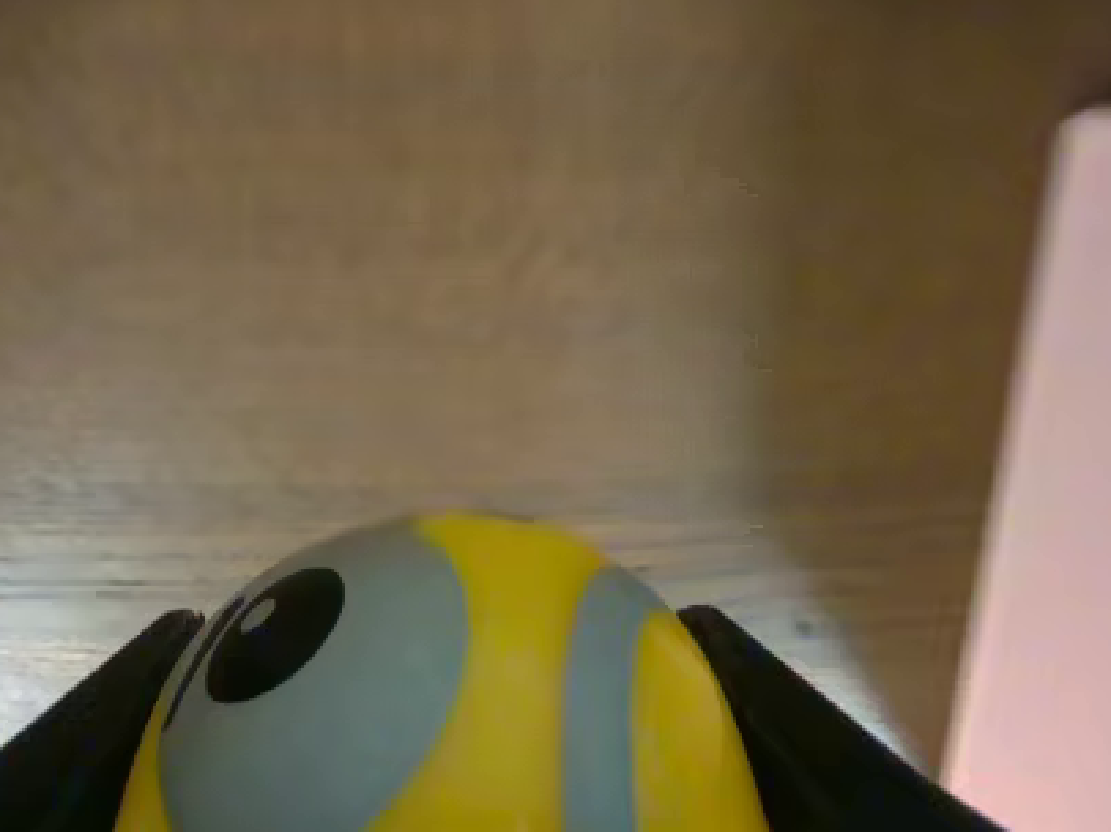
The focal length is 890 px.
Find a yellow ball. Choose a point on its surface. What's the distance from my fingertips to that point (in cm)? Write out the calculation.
Where the fingertips would meet: pixel (440, 656), depth ≈ 9.5 cm
Yellow ball: pixel (441, 680), depth ≈ 7.2 cm
Ahead = object depth − fingertip depth = 7.2 − 9.5 = -2.3 cm
Right of the fingertips ≈ 0.0 cm
Down from the fingertips ≈ -0.6 cm
Total distance = √(ahead² + right² + down²) = √((-2.3)² + 0.0² + (-0.6)²) = 2.4 cm
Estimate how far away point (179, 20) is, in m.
0.190
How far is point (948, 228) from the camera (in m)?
0.196
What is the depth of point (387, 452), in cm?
21.6
